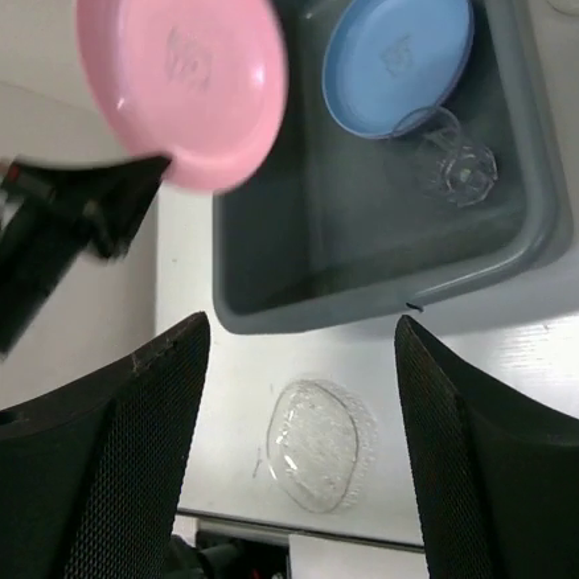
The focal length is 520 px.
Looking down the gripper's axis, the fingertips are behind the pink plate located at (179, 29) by 293 millimeters.
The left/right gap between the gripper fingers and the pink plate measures 101 millimeters left.
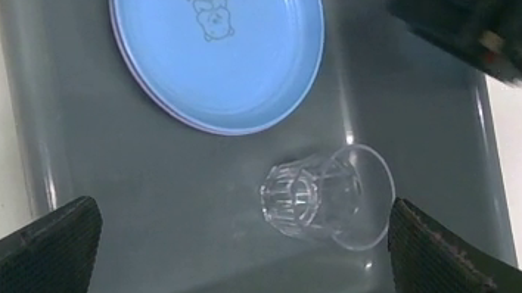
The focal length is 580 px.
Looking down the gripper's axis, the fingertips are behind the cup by 234 millimeters.
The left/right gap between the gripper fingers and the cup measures 76 millimeters right.
